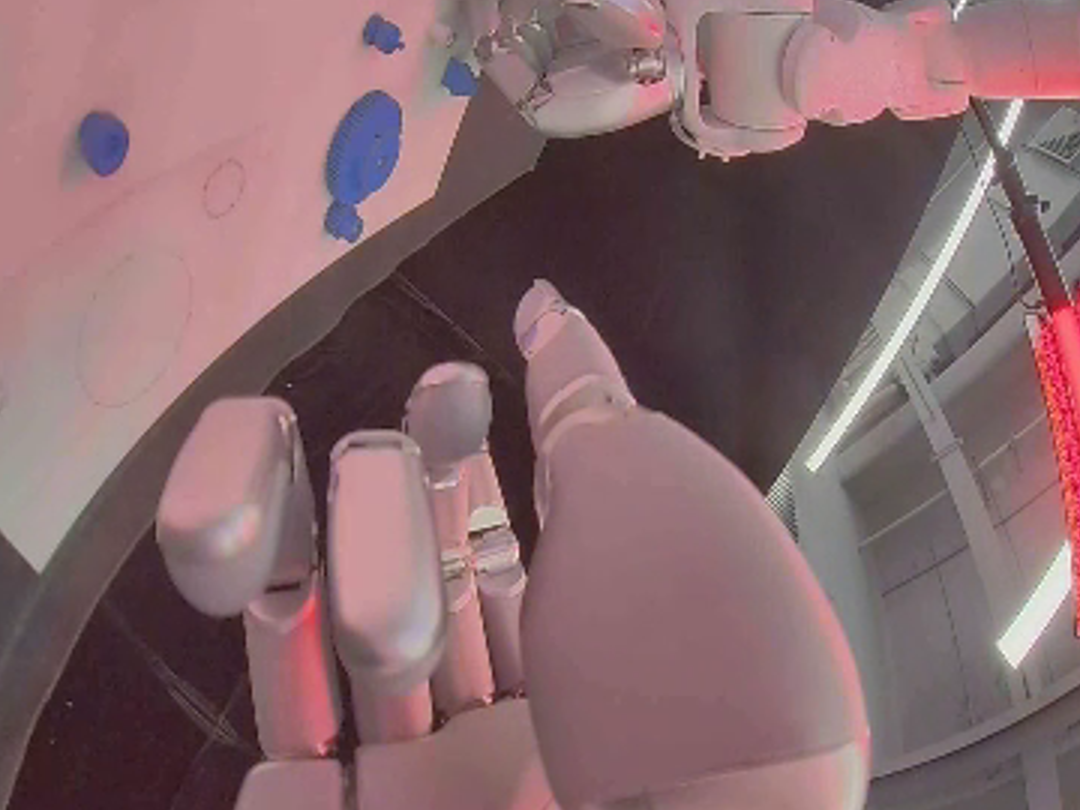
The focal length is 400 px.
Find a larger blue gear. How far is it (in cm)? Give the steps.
Position in the image: (361, 157)
Opposite edges: (340, 198), (391, 96)
Span in pixels = √((391 - 340)² + (198 - 96)²) = 114 px
Real span ≈ 5.9 cm
Distance from the camera = focal length · real span / span in pixels = 400 · 5.9 / 114 = 20.7 cm
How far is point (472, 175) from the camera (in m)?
0.453
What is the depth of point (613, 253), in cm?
100.0
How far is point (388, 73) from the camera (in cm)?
19.0
